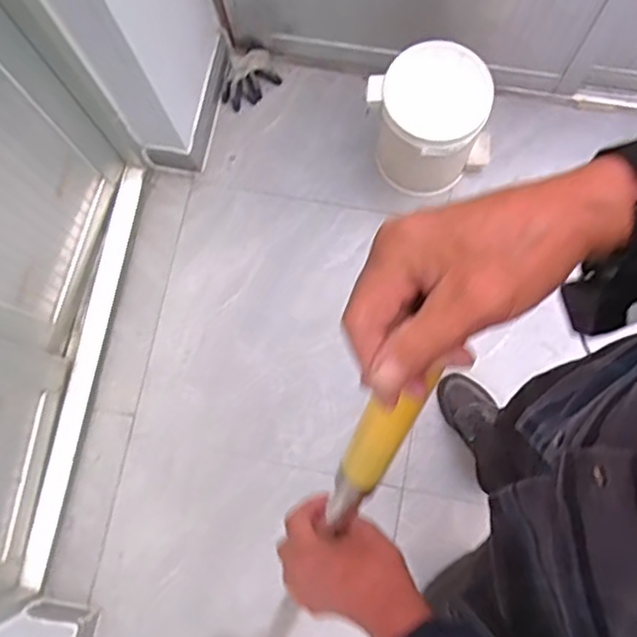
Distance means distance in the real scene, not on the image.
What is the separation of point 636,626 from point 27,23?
1061 millimetres

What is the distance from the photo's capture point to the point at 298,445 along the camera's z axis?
4.340ft

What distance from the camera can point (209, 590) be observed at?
1.281m

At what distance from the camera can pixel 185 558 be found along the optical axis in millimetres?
1295

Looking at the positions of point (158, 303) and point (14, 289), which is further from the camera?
point (158, 303)

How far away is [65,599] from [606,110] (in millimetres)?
1566

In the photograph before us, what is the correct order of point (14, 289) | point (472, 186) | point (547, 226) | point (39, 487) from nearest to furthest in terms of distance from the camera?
point (547, 226) < point (14, 289) < point (39, 487) < point (472, 186)

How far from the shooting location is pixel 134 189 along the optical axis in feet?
4.630

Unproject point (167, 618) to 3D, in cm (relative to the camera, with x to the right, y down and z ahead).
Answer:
(-30.3, 60.4, 128.1)

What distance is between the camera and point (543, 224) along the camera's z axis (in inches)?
11.60

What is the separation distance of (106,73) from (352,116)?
570mm

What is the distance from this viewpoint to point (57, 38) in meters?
0.990

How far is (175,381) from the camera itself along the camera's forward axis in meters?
1.357

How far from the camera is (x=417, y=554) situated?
127.1cm

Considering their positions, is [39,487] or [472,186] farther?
[472,186]

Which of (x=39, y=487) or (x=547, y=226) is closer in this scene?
(x=547, y=226)

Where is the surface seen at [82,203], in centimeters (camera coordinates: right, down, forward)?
(-48.0, -23.3, 129.3)

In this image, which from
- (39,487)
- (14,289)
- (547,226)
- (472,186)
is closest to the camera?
(547,226)

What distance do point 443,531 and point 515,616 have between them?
793 millimetres

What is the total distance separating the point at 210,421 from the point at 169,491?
164 millimetres

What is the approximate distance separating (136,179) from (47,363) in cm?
44.4

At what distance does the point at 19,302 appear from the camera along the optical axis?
1.179 m

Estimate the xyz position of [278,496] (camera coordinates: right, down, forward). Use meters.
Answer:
(-0.082, 0.367, 1.312)
